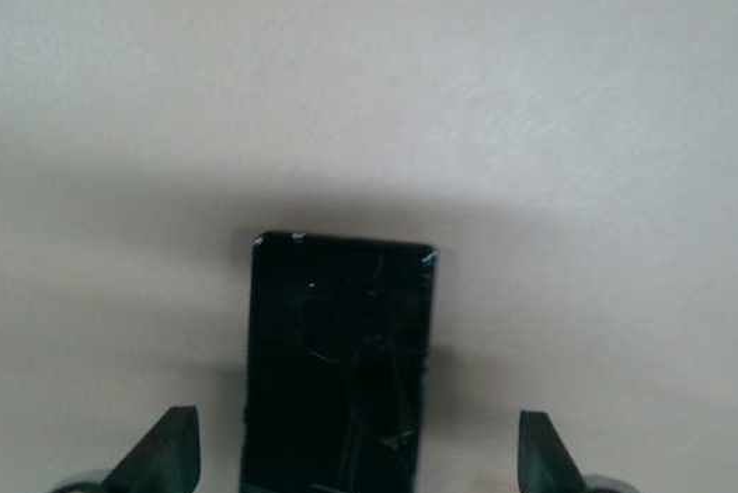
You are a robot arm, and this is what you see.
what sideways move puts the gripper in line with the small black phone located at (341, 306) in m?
Left by 0.010 m
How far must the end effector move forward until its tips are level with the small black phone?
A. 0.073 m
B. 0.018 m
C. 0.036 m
C
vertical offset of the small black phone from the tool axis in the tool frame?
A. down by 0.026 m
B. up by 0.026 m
B
